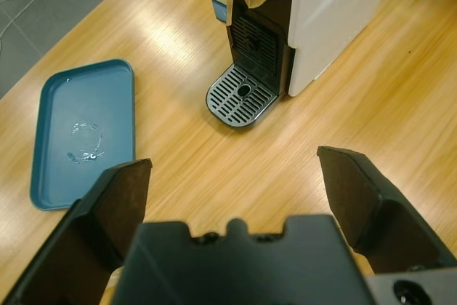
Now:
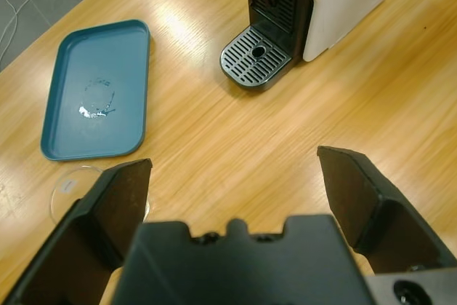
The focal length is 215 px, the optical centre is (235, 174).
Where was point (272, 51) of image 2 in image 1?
[258, 89]
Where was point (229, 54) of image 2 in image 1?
[214, 94]
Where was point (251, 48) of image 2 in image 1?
[236, 87]
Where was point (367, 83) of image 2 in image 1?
[355, 114]
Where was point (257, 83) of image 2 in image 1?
[245, 123]
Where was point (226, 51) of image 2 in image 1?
[211, 91]
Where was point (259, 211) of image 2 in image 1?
hidden
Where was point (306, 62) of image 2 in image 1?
[292, 97]
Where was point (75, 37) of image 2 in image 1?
[58, 79]
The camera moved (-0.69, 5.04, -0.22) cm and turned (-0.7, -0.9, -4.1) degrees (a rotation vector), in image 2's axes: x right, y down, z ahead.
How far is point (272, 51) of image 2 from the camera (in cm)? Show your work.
In image 1: (258, 89)
Lens distortion: small
Corrected for the turn = (258, 89) rotated by (0.7, 0.9, 4.1) degrees = (268, 88)
Parallax in y = 88 - 51 = 37 px
Pixels from centre = 88 - 174 = -86 px
Depth = (focal length · move down - pixels from centre · move ahead) / parallax = (215 · 5.04 - (-86) · (-0.22)) / 37 = (1083.6 - 18.92) / 37 = 1064.68 / 37 = 28.8 cm
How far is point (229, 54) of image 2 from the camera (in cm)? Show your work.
In image 1: (214, 94)
Lens distortion: small
Corrected for the turn = (214, 94) rotated by (0.7, 0.9, 4.1) degrees = (223, 90)
Parallax in y = 90 - 54 = 36 px
Pixels from centre = 90 - 174 = -84 px
Depth = (focal length · move down - pixels from centre · move ahead) / parallax = (215 · 5.04 - (-84) · (-0.22)) / 36 = (1083.6 - 18.48) / 36 = 1065.12 / 36 = 29.6 cm
